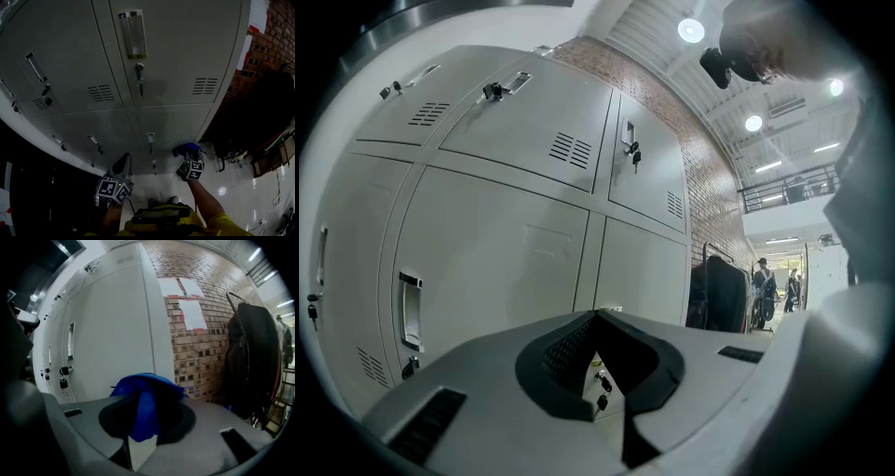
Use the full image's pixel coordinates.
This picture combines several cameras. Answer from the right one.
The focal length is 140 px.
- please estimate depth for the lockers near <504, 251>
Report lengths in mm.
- 156mm.
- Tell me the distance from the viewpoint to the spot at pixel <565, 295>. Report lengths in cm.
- 18.4cm.
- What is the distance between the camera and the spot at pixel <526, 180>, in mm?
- 179mm.
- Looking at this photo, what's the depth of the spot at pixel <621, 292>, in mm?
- 227mm.
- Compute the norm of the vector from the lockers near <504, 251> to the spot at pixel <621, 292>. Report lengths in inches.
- 7.4in.
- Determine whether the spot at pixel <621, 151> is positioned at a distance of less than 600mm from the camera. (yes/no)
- Yes.
